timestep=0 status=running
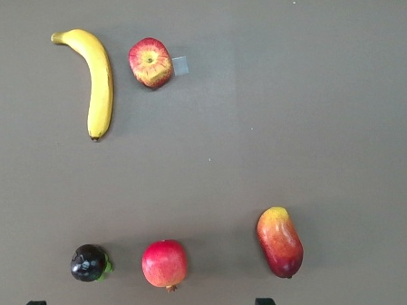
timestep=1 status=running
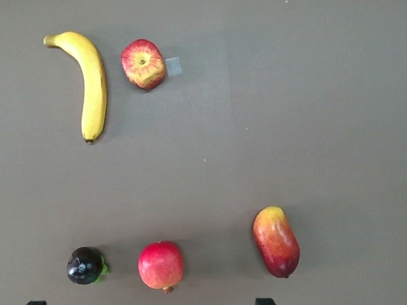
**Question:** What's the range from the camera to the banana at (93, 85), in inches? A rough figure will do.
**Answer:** 22

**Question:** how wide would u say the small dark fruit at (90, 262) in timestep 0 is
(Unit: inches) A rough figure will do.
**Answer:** 3

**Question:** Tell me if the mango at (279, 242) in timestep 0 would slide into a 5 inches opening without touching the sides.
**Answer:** yep

